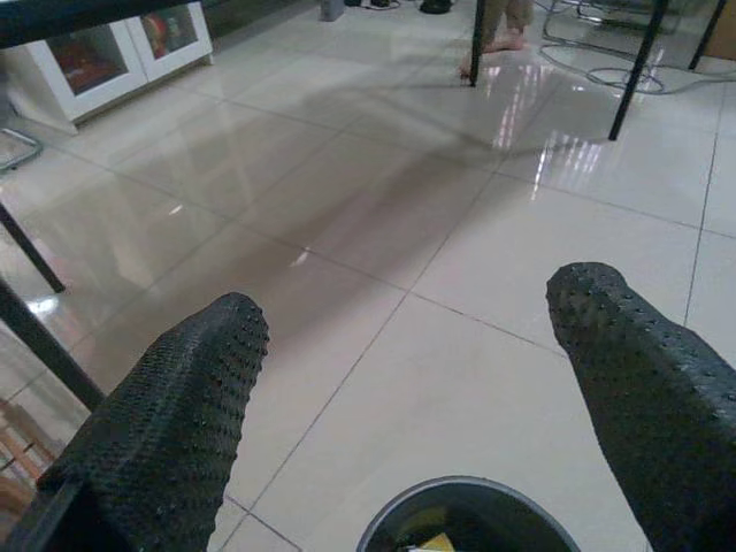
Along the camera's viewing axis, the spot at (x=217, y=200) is 51.5 in out.
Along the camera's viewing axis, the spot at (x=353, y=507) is 29.6 in out.
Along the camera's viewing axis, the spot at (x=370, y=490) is 30.3 in out.
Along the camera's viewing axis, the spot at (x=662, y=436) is 2.6 in out.
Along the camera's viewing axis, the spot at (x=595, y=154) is 56.0 in out.
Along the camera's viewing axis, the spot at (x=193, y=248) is 46.0 in out.
